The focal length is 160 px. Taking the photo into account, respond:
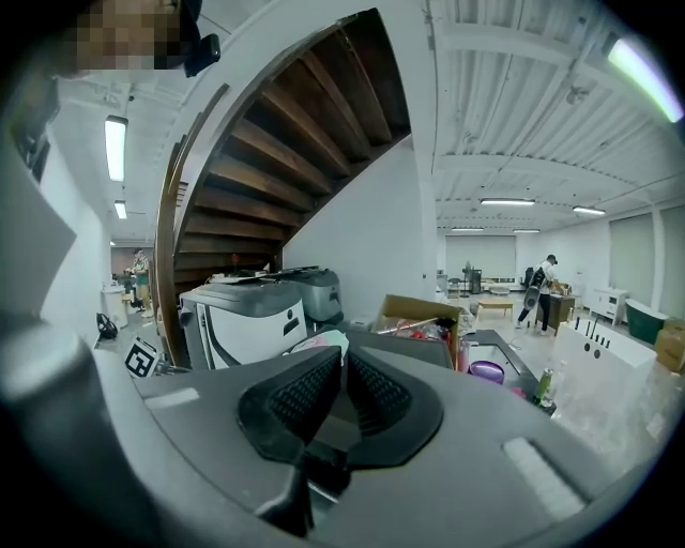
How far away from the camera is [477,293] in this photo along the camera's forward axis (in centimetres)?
462.9

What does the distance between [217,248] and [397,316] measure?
5.753ft

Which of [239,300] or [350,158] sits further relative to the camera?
[350,158]

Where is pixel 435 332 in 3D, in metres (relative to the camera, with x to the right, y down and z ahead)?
(0.599, 0.414, 0.932)

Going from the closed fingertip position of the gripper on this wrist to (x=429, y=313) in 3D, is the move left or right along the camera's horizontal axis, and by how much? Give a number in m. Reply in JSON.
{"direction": "right", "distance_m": 0.612}

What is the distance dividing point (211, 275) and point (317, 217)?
55.41 inches

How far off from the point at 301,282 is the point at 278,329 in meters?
0.60

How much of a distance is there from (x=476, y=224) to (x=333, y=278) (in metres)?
4.96

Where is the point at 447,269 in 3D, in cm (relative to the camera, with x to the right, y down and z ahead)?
(361.3, 0.5, 501.2)

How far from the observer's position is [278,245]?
6.617 feet

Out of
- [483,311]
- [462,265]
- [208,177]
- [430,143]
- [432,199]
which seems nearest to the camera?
[208,177]

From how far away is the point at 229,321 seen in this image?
58.6cm

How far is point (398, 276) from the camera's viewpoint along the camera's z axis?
1.50m

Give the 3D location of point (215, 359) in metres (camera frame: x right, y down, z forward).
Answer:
(-0.613, 0.433, 0.597)

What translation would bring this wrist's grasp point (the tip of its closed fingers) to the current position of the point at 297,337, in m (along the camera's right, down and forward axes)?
(-0.252, 0.333, 0.741)

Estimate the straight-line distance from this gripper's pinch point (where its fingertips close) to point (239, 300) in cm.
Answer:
68.7

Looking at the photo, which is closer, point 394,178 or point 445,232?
point 394,178

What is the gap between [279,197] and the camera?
1298 millimetres

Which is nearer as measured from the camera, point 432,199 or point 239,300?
point 239,300

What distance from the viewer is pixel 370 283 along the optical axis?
1.59 metres

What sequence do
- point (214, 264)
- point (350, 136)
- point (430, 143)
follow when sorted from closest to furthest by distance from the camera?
point (350, 136) → point (430, 143) → point (214, 264)

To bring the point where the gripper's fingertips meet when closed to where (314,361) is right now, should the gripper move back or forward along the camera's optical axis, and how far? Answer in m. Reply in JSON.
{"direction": "back", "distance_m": 0.020}

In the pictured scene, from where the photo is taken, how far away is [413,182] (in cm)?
137.7

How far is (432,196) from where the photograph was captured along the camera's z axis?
1.94 meters

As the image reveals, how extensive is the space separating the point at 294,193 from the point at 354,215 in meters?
0.63

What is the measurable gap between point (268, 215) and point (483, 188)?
3632mm

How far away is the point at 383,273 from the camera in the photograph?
154.2cm
